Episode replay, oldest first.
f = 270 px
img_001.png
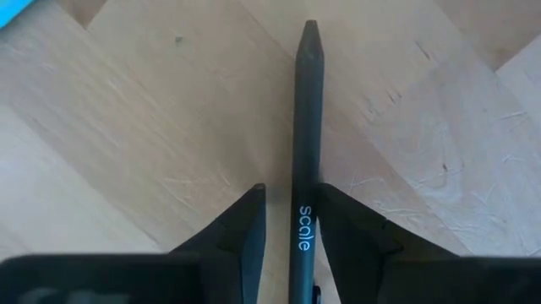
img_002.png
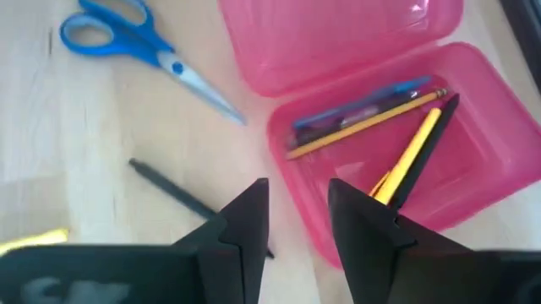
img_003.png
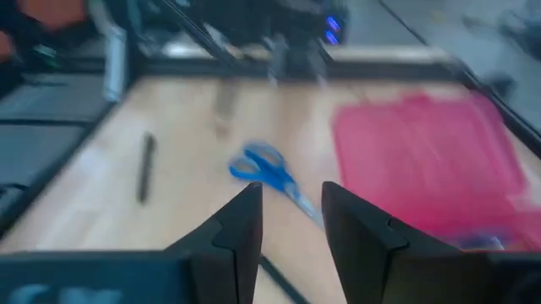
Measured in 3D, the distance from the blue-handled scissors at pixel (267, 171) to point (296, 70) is thirty-one centimetres.
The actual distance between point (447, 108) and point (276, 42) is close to thirty-six centimetres.
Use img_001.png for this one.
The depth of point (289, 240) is ten centimetres.
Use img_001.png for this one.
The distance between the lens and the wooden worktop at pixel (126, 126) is ten centimetres.
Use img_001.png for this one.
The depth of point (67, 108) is ten centimetres.
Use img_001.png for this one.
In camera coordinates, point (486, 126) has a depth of nine centimetres.
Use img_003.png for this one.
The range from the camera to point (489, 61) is two hundred seventy-nine centimetres.
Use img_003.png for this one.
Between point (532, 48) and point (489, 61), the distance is fifty-nine centimetres.
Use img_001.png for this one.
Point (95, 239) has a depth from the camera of eleven centimetres.
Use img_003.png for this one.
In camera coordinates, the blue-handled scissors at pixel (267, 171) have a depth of thirty-seven centimetres.
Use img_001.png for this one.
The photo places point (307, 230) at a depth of ten centimetres.
